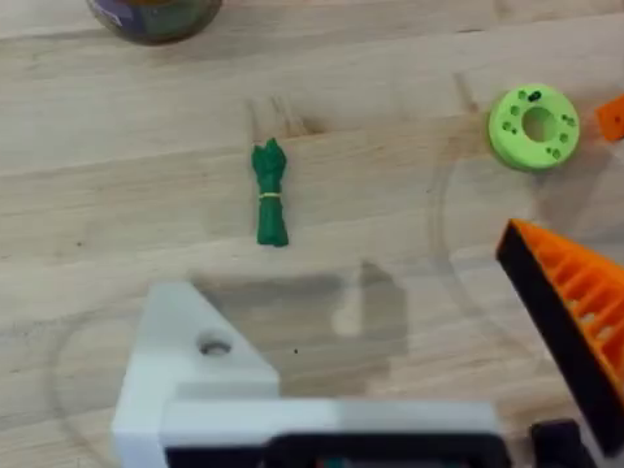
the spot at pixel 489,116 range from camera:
53.7 cm
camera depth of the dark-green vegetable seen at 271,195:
45.4 cm
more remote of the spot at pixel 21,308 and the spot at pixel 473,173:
the spot at pixel 473,173
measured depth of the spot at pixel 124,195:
45.6 cm
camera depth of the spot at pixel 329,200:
48.9 cm
